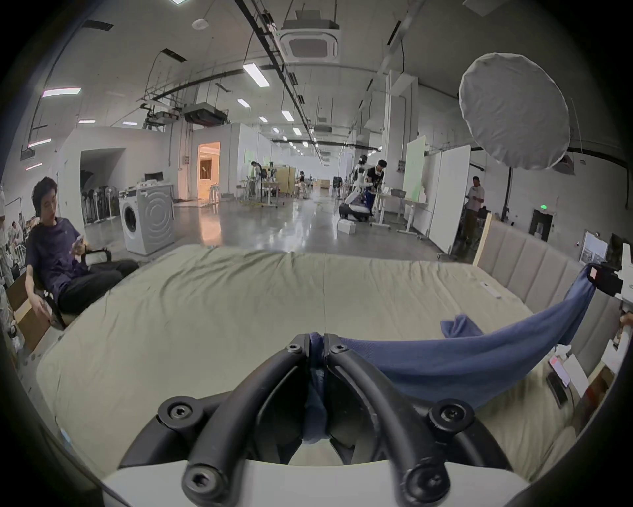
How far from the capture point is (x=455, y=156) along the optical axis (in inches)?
87.45

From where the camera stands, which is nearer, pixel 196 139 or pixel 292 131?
pixel 196 139

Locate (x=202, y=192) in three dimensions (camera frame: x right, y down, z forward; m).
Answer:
(-4.452, -2.400, 6.227)

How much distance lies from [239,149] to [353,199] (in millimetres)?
4777

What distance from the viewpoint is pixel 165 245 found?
1997 millimetres

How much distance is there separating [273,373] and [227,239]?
293.8 cm

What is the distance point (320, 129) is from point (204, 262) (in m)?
8.000

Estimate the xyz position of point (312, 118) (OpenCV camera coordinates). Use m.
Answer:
(-0.196, -5.801, 6.713)

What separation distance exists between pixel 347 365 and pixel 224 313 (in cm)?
54.4

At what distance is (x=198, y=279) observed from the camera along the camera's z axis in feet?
2.172

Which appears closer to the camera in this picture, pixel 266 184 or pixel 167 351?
pixel 167 351

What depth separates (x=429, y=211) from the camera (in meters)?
3.292

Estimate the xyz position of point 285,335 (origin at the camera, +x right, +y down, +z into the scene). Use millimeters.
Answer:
(-83, 215, 466)

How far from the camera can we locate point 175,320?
437 millimetres

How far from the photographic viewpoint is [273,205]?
5202mm

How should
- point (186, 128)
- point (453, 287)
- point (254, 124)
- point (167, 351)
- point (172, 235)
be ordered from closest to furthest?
point (167, 351), point (453, 287), point (172, 235), point (186, 128), point (254, 124)

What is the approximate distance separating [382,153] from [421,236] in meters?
3.450

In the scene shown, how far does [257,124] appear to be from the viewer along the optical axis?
21.093ft

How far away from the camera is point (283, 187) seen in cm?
695.8

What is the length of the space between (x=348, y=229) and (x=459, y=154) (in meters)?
2.289

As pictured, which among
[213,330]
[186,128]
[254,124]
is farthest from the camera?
[254,124]

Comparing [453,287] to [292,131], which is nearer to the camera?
[453,287]

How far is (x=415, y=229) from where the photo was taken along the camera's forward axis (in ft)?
12.974
